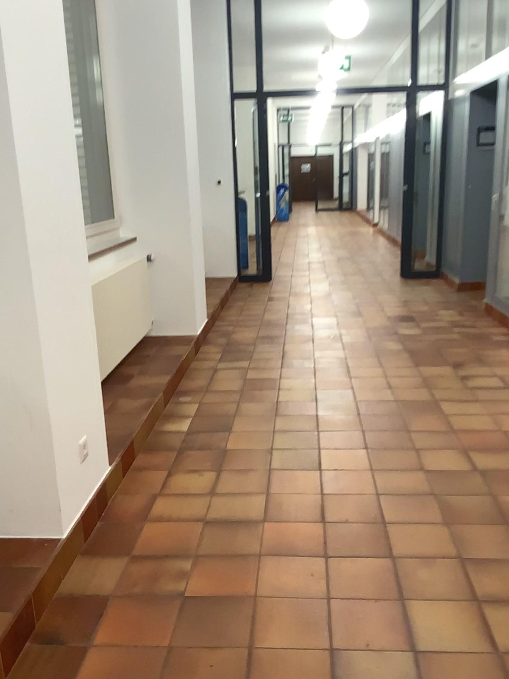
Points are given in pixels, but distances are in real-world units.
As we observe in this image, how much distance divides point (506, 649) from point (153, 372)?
3042 mm

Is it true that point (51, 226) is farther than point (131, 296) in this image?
No

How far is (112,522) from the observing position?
110 inches

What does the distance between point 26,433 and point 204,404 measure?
1817 millimetres

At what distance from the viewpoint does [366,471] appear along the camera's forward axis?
3.20m

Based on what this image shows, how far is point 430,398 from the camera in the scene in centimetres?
416

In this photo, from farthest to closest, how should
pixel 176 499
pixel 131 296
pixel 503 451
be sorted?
pixel 131 296 → pixel 503 451 → pixel 176 499

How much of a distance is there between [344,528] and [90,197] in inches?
128

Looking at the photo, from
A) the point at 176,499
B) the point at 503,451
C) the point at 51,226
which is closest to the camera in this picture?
the point at 51,226

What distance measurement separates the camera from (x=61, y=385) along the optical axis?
2542mm

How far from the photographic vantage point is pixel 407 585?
2306 mm

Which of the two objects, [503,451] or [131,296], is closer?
[503,451]

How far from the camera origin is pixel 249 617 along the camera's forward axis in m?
2.18

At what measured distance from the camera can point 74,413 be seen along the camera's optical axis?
269 cm

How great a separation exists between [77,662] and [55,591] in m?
0.37

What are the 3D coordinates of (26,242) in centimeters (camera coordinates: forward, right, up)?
(223, -75, 32)

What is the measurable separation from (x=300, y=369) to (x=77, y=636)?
2.91 meters

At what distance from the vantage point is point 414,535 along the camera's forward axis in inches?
103

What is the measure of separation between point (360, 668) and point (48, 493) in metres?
1.26

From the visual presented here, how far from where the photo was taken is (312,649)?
6.61 ft

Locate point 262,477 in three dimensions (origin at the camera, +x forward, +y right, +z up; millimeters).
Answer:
(3185, 35, -656)

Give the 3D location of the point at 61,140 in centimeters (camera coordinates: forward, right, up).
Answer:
(252, -71, 74)

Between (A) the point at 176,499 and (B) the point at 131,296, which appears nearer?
(A) the point at 176,499
